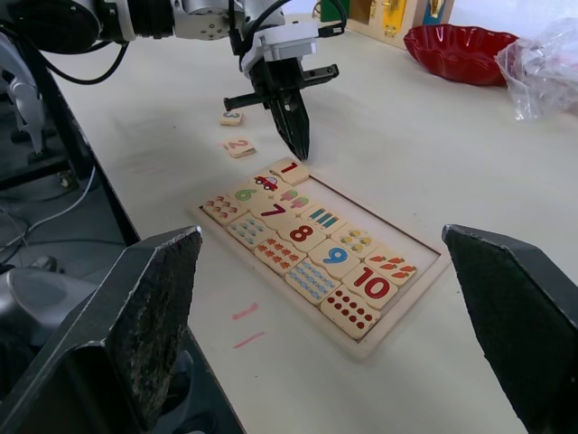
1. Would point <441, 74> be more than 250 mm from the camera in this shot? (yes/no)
yes
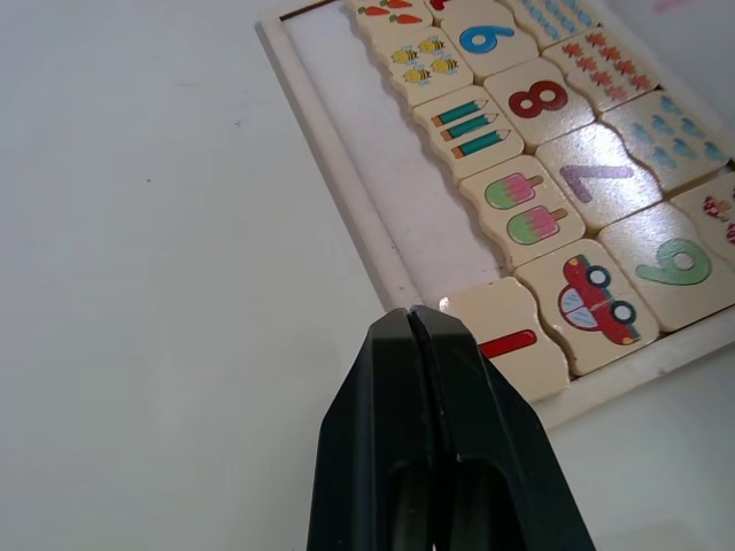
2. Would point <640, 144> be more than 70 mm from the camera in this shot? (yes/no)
yes
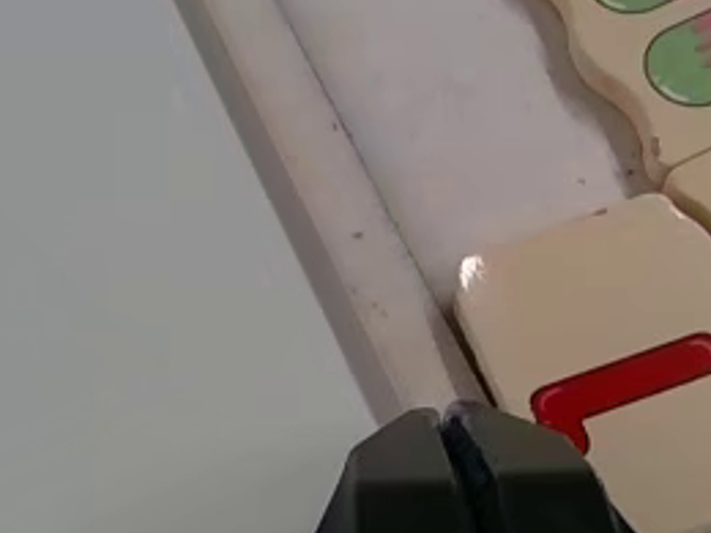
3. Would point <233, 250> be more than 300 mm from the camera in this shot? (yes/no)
no
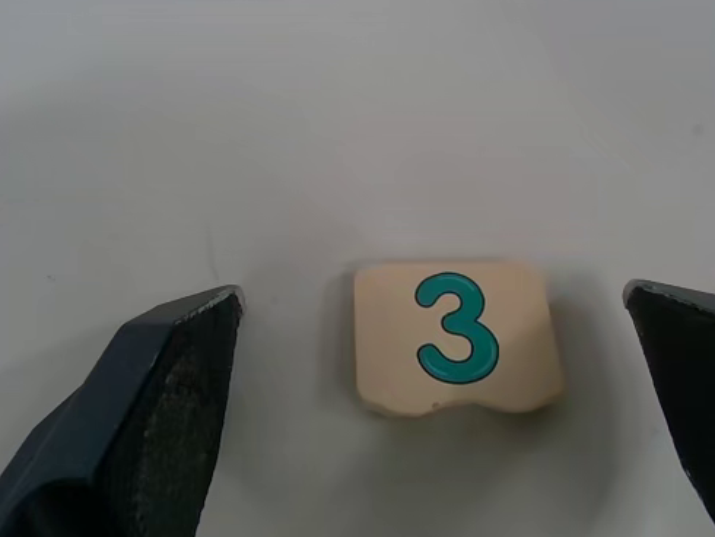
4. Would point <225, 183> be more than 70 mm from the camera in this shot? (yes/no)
yes
